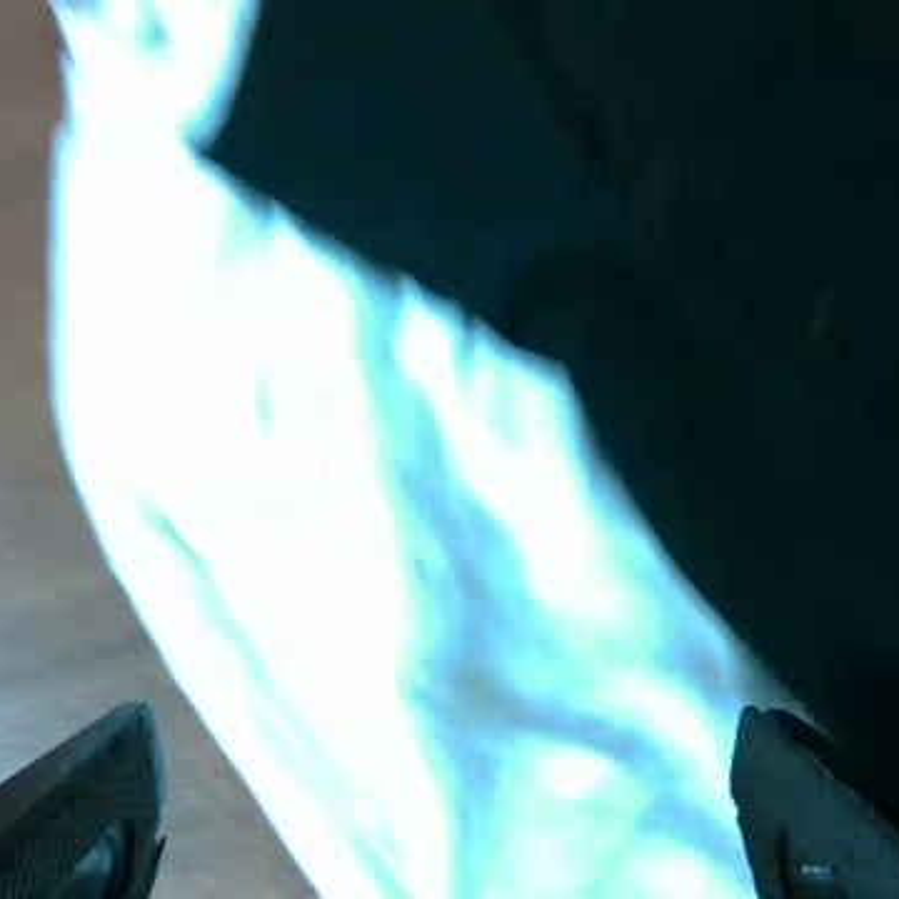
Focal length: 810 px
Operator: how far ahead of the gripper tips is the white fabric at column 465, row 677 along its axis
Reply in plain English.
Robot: The white fabric at column 465, row 677 lies ahead of the gripper tips, along the gripper axis, by 1.8in.
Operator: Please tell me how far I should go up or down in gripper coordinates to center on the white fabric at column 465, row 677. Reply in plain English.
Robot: The up/down offset of the white fabric at column 465, row 677 from the tool axis, in the gripper's own frame, is 1.2in down.
